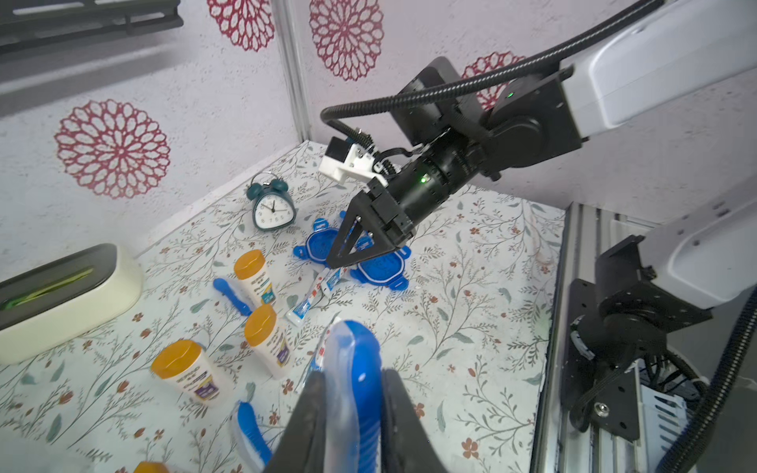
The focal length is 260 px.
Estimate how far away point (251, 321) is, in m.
0.30
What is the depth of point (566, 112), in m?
0.20
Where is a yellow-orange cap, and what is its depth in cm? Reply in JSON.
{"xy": [261, 321], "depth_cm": 29.4}
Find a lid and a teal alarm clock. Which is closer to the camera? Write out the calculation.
Lid: pixel (177, 357), depth ~ 27.3 cm
Teal alarm clock: pixel (274, 212), depth ~ 53.0 cm
Comparison: 27.3 < 53.0
Closer to the camera: lid
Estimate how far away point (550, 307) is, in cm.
40.7
